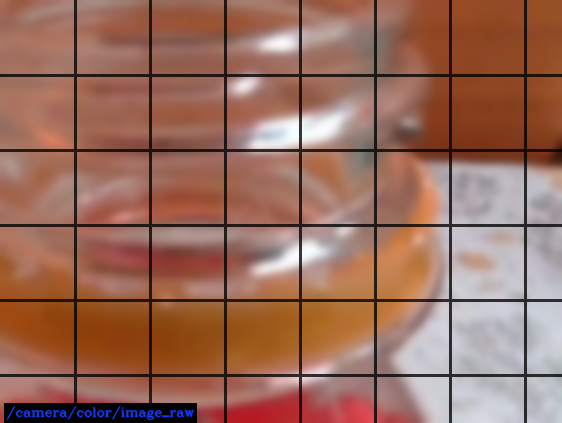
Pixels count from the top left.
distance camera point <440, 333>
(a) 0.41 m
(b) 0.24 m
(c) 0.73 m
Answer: a
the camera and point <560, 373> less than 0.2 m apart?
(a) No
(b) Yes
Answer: a
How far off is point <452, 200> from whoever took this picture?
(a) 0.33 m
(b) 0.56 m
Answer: b
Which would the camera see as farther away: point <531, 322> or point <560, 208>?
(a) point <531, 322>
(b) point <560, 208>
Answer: b
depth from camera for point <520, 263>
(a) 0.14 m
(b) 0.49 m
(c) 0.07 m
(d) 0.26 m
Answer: b
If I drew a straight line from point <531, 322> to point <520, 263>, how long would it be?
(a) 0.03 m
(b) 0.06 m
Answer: b
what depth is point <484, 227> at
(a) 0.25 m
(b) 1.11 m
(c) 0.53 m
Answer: c
